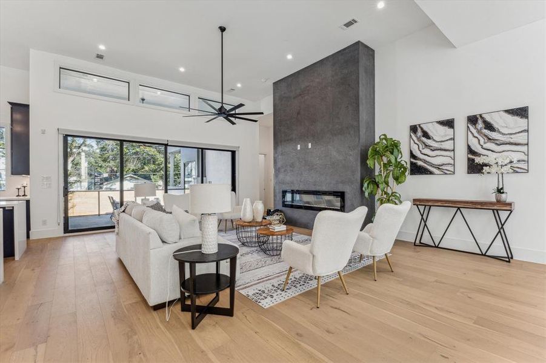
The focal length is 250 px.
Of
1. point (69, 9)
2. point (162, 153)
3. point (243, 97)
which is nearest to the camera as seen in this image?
point (69, 9)

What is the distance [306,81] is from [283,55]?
0.91 meters

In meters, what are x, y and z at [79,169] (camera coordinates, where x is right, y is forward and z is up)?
(-4.40, 5.73, 0.27)

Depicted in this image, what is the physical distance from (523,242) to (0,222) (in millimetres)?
7163

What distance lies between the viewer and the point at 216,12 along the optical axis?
4043 millimetres

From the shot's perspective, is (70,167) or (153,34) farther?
(70,167)

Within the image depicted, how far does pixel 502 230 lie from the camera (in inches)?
150

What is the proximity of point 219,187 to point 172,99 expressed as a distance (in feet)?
18.8

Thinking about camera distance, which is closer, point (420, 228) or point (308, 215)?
point (420, 228)

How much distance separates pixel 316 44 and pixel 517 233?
4.68 metres

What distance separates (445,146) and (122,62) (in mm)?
6849

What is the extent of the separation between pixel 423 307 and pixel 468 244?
2.58 meters

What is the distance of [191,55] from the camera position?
5.43 metres

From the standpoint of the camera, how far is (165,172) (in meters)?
6.79

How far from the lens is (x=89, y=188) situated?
5.82 meters

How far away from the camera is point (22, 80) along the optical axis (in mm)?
5867

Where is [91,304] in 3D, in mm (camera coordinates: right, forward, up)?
(-1766, 2451, -1192)

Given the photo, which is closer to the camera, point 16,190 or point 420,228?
point 420,228

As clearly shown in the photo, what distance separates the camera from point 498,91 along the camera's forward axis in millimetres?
3887

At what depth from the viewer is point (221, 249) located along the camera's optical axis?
7.68 feet

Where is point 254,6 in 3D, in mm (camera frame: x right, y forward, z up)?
(-291, 3912, 2711)

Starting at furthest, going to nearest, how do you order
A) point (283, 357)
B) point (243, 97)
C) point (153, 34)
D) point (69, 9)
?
point (243, 97)
point (153, 34)
point (69, 9)
point (283, 357)

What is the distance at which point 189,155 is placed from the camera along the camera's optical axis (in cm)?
728
